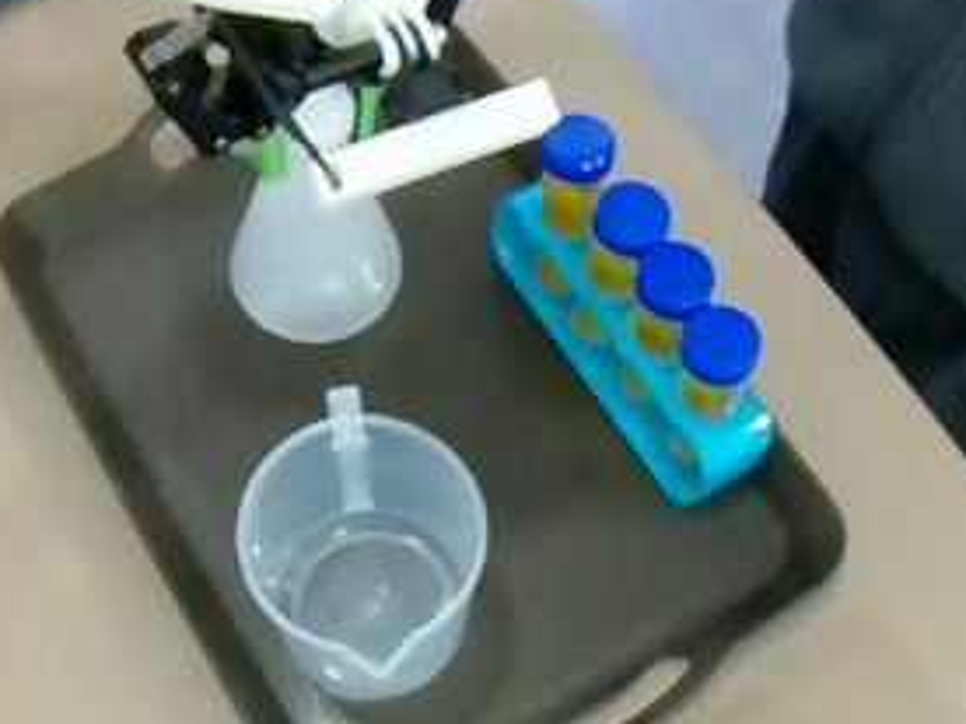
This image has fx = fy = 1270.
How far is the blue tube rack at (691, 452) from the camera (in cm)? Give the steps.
Physical size ≈ 17.3 cm
Edges: (523, 190), (737, 479)
Size in pixels = √((737 - 523)² + (479 - 190)²) = 360 px
Distance = focal length · physical size / size in pixels = 1270 · 17.3 / 360 = 61.0 cm
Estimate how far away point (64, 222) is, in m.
0.662
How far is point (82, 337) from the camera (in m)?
0.640
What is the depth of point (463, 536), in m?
0.519
